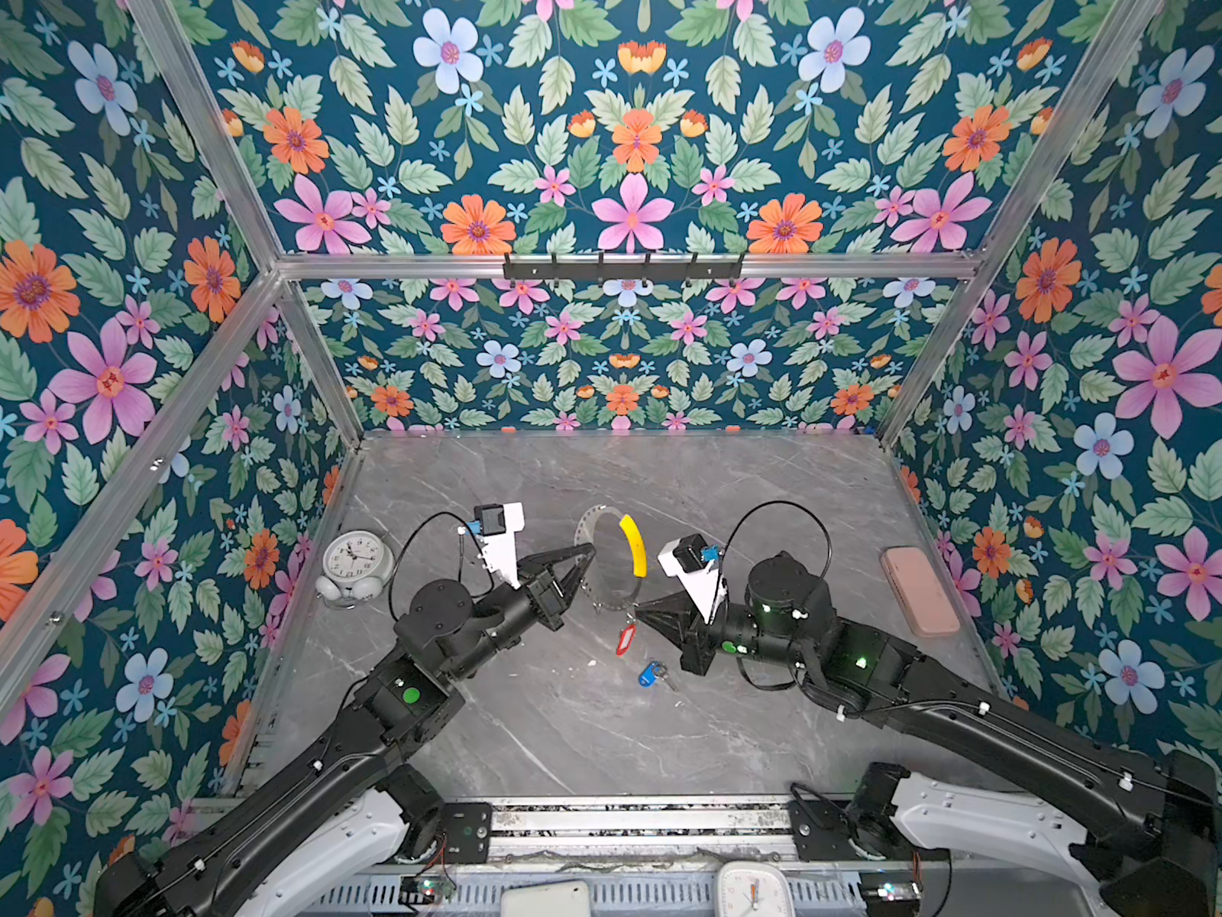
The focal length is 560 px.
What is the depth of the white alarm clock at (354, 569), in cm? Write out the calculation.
Opposite edges: (343, 606), (365, 532)
Real size ≈ 13.4 cm
Size in the image = √((365 − 343)² + (606 − 532)²) = 77 px
Depth = focal length × real size / size in the image = 560 × 13.4 / 77 = 97.5 cm
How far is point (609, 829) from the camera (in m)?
0.768
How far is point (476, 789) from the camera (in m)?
0.799
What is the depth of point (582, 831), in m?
0.767
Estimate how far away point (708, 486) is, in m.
1.143
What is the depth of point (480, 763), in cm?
82.0
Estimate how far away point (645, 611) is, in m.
0.669
